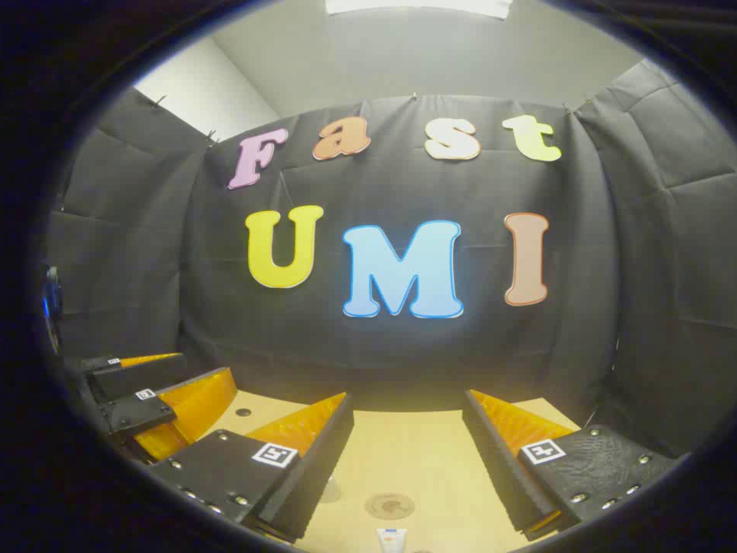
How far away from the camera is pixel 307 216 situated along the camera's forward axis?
2.587 feet

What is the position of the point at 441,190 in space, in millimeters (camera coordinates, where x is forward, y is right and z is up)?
(704, 220, 309)

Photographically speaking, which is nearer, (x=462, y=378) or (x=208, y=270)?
(x=462, y=378)

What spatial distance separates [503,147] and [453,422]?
1.049m

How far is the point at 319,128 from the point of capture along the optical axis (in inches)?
31.68

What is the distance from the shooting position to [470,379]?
0.664m

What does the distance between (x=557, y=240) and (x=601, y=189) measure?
317 millimetres

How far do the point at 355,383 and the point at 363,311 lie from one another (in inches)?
10.68

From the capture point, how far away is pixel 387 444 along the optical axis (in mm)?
510

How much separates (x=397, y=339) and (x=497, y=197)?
0.595m

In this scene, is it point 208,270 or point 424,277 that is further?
point 208,270

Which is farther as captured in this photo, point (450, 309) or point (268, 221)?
point (268, 221)

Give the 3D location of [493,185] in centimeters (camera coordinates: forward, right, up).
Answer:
(67.1, 38.7, 33.9)

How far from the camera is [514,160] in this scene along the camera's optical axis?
2.147ft

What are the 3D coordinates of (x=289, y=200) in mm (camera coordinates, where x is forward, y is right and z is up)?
(804, -284, 301)

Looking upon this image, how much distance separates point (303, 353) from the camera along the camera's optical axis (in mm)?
763

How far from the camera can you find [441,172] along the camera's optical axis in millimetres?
705

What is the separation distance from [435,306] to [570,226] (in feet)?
1.839

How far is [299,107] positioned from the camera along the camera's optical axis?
1335 mm

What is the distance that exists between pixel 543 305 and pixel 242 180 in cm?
121.2

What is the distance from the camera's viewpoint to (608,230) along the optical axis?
52.4cm
